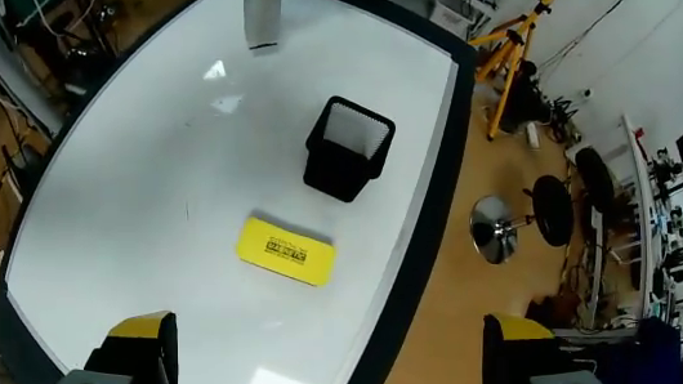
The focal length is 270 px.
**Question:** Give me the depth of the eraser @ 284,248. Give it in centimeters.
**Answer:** 29.7 cm

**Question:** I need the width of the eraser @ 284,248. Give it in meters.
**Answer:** 0.049 m

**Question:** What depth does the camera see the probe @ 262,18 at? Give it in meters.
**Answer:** 0.295 m

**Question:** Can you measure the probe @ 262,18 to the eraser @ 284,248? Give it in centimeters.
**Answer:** 29.8 cm

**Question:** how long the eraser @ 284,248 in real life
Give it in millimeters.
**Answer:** 110 mm

